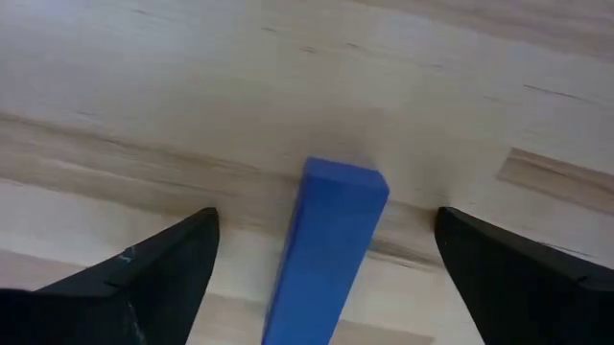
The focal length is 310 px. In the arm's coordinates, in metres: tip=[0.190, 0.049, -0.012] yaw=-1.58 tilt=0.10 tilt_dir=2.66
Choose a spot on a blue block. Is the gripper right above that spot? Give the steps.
Blue block: pixel (329, 251)
Spot straight below the gripper: (335, 223)
Offset right in the image ≈ -0.002 m
Offset up in the image ≈ -0.001 m
Image right, in the arm's axes = (cos(yaw), sin(yaw)) = (cos(-1.58), sin(-1.58)) = (-0.009, -1.000)
Image up, in the arm's axes = (-sin(yaw), cos(yaw)) = (1.000, -0.009)
Move = offset right * image right + offset up * image up = -0.002 * (-0.009, -1.000) + (-0.001) * (1.000, -0.009) = (-0.001, 0.002) m
Target = tip + move = (0.190, 0.049) + (-0.001, 0.002) = (0.189, 0.051) m
Length of the move = sqrt((-0.001)^2 + 0.002^2) = 0.002 m
Lined up (within 0.02 m)? 0.002 < 0.02, so yes
